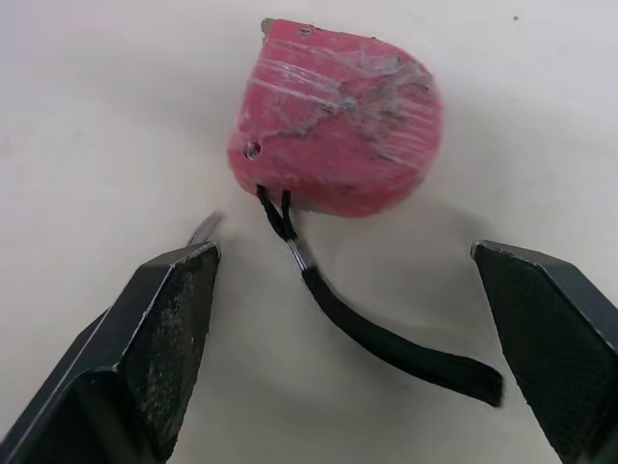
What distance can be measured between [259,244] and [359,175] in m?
0.035

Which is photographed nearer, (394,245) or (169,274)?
(169,274)

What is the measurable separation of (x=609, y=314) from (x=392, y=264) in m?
0.053

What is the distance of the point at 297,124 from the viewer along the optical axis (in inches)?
3.90

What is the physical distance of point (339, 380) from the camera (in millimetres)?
94

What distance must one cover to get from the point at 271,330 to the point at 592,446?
2.71 inches

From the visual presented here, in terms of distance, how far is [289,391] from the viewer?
9.3cm

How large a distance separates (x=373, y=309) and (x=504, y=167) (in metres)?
0.065

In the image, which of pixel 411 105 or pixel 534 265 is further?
pixel 411 105

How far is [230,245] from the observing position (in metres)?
0.110

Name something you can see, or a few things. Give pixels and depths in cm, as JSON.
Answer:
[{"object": "tape measure", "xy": [338, 144], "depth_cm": 9.9}]

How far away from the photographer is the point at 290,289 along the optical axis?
10.5 centimetres

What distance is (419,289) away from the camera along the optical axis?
0.104 m

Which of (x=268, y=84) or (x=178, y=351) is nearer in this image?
(x=178, y=351)

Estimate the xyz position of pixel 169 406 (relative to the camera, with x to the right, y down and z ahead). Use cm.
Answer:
(-2.5, 3.1, 6.6)

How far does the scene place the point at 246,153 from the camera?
3.86 inches

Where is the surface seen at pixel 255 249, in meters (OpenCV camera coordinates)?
(-0.015, 0.006, 0.110)

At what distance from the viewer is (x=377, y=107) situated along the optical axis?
0.103 m
